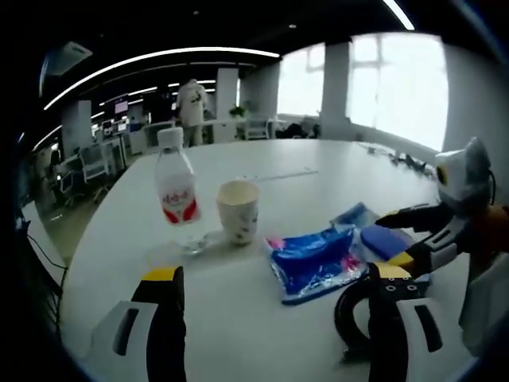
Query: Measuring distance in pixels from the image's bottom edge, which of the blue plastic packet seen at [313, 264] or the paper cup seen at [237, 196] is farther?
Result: The paper cup
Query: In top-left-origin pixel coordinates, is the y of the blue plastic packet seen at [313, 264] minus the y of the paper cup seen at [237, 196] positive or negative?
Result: Positive
